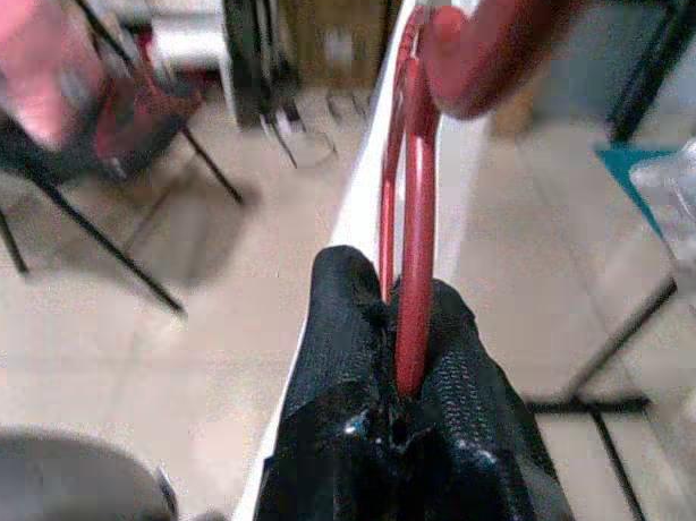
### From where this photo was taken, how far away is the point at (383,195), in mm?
125

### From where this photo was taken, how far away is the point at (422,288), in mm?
62

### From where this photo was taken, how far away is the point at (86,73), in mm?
910

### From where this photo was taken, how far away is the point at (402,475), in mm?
56

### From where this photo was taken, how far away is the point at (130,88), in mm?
1006

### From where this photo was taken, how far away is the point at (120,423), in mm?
879

